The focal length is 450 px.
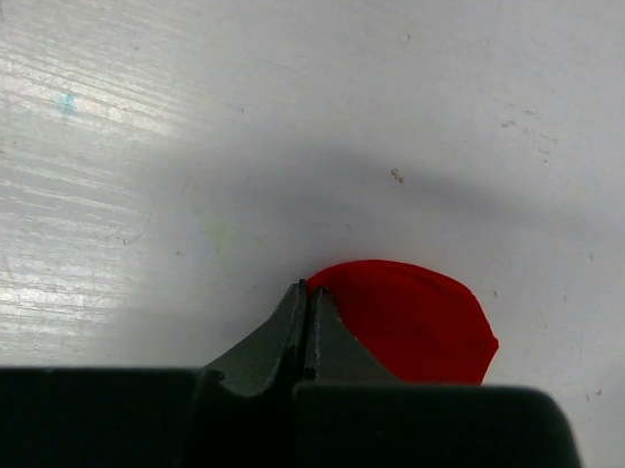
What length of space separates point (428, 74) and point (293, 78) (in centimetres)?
4.7

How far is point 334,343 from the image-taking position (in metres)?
0.09

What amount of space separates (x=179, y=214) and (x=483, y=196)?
0.357 feet

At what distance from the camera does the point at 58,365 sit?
0.460 feet

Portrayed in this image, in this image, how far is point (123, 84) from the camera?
0.423 ft

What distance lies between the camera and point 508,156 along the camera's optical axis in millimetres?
165

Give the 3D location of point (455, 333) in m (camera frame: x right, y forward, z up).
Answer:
(0.055, 0.166, -0.038)

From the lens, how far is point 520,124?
0.16 meters

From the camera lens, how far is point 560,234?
0.18 meters

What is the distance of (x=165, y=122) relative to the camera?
13.3 cm

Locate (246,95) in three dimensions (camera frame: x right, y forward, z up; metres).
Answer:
(-0.020, 0.138, 0.043)

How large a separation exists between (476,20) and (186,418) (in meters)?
0.16

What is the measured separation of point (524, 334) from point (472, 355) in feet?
0.09

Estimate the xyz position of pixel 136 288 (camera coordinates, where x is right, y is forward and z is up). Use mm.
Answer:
(-54, 139, -17)

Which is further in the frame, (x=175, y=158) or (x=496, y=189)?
(x=496, y=189)

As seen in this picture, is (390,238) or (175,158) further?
(390,238)

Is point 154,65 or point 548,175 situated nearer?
point 154,65

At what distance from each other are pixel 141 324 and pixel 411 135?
4.29 inches

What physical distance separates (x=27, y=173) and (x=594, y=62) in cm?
20.0

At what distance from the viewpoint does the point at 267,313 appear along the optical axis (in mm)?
151

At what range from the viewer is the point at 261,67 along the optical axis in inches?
5.43
